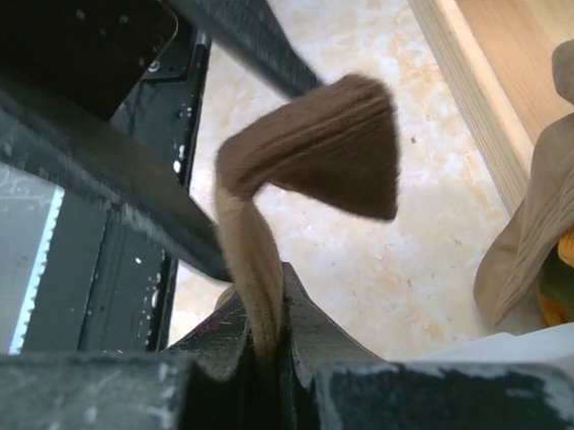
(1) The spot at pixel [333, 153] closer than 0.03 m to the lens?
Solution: no
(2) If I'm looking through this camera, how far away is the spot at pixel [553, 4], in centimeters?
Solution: 40
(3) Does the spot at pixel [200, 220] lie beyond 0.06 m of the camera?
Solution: yes
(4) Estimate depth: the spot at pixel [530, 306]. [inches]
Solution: 12
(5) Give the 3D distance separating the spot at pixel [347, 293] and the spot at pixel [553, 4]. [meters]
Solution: 0.33
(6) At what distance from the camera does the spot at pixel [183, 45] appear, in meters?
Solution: 0.46
